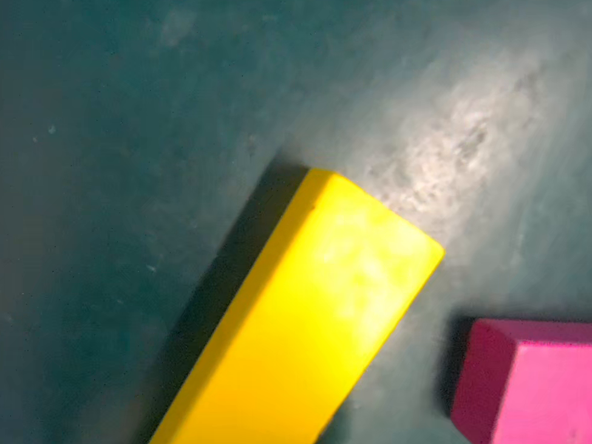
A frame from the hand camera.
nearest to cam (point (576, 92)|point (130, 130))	point (130, 130)
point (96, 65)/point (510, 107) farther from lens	point (510, 107)
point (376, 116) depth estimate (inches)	4
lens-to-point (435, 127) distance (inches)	4
